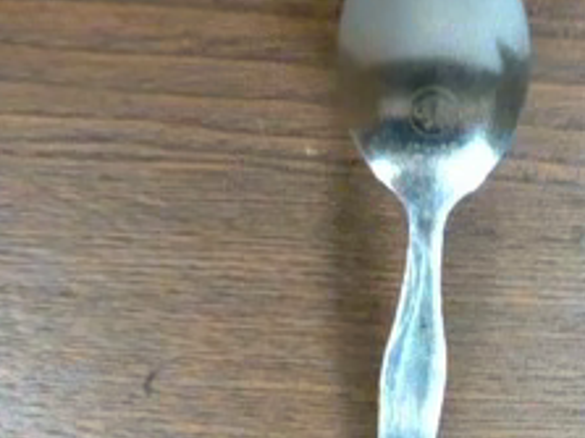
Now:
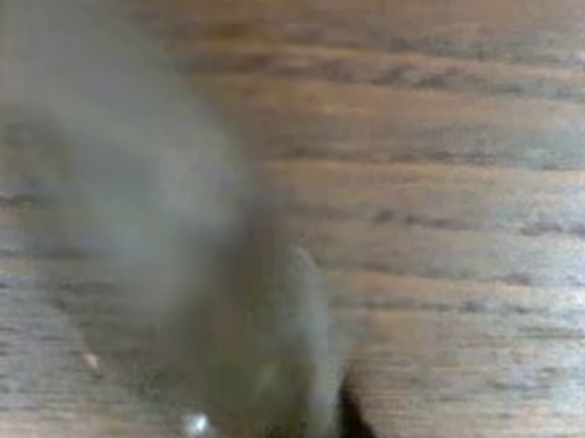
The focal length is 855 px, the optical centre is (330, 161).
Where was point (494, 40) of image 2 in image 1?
[541, 4]
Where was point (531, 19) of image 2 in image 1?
out of view
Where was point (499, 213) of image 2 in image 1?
[545, 114]
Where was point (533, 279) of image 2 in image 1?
[567, 160]
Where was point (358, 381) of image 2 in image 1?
[455, 231]
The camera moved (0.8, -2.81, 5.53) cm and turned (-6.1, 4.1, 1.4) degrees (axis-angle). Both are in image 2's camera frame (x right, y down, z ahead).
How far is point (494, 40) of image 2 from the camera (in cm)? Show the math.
In image 1: (541, 4)
Lens distortion: small
Corrected for the turn = (541, 4) rotated by (6.1, -4.1, -1.4) degrees = (477, -94)
Shift in y = -94 − 40 = -134 px
Pixels from centre = -94 − 161 = -255 px
Depth = (focal length × move down − pixels from centre × move ahead) ÷ shift = (855 × (-2.81) − (-255) × 5.53) ÷ (-134) = (-2402.55 − (-1410.15)) ÷ (-134) = -992.4 ÷ (-134) = 7.4 cm
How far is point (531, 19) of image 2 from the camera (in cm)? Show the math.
In image 1: out of view, so can't triangulate
Depth ≈ 7.3 cm
